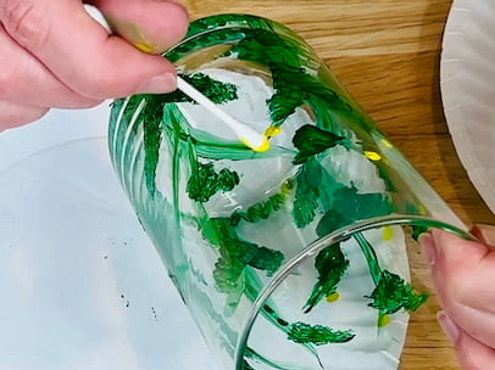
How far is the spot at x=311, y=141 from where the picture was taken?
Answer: 17.5 inches
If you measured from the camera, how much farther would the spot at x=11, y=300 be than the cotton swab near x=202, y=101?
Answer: 3.2 inches
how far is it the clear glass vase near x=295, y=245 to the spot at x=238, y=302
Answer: 1.0 inches
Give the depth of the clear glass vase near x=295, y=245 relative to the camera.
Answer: 16.7 inches
